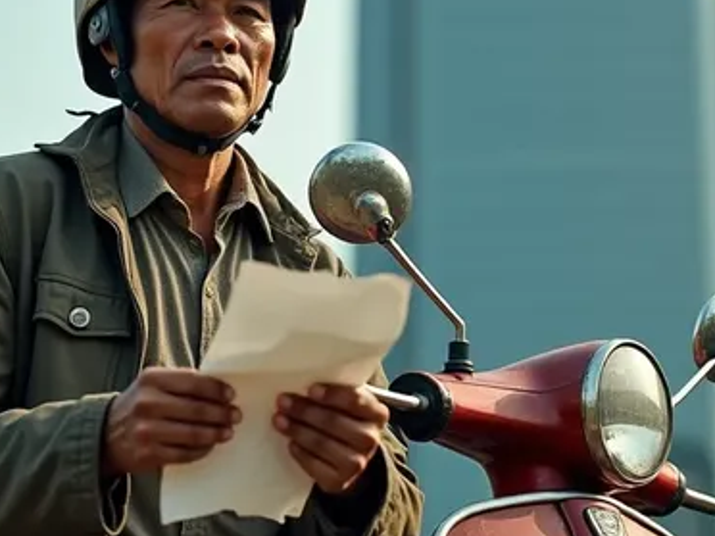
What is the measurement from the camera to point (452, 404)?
211cm

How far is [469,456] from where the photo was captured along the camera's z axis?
2.17 m

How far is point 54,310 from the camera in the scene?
6.62ft

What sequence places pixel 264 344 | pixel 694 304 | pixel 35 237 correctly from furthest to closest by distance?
pixel 694 304
pixel 35 237
pixel 264 344

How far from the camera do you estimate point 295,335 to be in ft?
5.04

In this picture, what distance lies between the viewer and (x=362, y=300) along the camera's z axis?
1.52m

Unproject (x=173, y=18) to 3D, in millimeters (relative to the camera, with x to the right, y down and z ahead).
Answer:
(-199, -271, 2132)

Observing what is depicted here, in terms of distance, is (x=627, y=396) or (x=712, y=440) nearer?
(x=627, y=396)

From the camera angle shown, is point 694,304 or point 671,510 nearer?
point 671,510

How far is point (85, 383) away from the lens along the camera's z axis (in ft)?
6.63

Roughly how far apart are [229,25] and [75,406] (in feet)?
1.73

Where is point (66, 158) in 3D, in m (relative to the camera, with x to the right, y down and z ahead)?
(-0.32, -0.12, 2.16)

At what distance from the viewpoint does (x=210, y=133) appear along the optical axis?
2.15 m

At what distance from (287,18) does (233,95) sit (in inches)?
7.9

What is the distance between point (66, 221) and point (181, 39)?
0.77 feet

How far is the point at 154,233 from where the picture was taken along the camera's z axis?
85.5 inches

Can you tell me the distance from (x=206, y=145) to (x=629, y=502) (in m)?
0.65

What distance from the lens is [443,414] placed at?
82.2 inches

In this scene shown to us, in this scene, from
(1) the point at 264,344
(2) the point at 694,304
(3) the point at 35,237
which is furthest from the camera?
(2) the point at 694,304

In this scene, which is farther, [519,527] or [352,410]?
[519,527]

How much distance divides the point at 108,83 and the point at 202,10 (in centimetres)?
23

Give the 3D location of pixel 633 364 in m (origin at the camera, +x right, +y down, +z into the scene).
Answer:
(0.31, 0.11, 2.23)

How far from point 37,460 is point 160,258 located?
40cm
